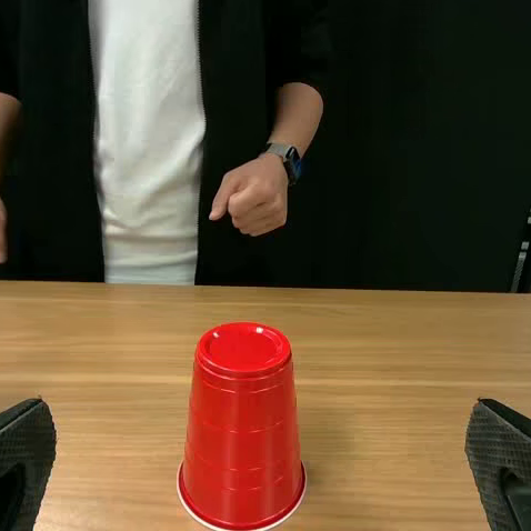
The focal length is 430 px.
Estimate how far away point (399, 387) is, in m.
0.432
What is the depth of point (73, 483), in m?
0.313
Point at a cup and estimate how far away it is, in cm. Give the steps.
Position in the image: (241, 470)
Edge pixels: (188, 427), (297, 427)
Span in the image = 297 - 188 = 109 px
Actual span ≈ 6.9 cm
Distance from the camera = focal length × actual span / span in the image = 430 × 6.9 / 109 = 27.2 cm
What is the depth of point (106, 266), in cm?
68.1
